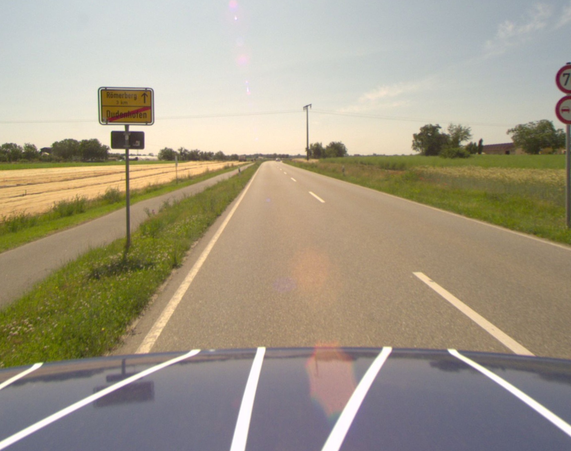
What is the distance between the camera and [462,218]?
33.8 ft

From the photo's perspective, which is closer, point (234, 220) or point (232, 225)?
point (232, 225)

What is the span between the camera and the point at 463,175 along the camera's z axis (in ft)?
54.1

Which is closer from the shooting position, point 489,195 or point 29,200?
point 489,195

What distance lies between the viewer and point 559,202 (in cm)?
1107

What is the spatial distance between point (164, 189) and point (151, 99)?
63.9ft

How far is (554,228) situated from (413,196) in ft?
21.6

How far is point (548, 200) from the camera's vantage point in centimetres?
1141

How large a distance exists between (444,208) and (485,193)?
2672mm

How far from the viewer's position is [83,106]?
5.90 m

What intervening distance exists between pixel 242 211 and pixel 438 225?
5.60 m

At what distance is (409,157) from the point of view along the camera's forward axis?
163 ft

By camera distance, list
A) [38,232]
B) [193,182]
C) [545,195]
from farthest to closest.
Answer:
[193,182], [545,195], [38,232]

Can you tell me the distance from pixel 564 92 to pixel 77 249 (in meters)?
11.0

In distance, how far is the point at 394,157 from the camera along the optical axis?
50115 millimetres

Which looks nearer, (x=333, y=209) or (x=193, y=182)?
(x=333, y=209)

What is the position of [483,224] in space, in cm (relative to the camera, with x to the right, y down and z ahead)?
(472, -9, 941)

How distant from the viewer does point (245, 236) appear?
8.14 m

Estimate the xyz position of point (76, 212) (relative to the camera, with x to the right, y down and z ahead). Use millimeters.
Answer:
(-7787, -475, 13473)

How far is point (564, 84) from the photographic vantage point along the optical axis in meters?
7.29

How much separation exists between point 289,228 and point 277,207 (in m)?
3.70

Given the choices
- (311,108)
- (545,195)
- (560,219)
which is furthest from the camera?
(311,108)

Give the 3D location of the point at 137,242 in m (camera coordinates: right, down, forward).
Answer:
(-3.23, 0.35, 8.09)
